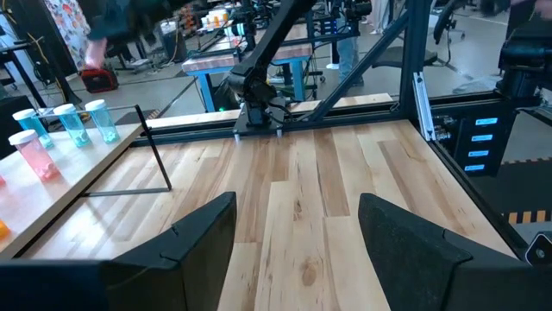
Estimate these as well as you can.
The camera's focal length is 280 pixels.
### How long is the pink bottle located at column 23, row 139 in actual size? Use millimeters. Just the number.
64

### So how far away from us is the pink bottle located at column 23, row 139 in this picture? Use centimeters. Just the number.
33.4

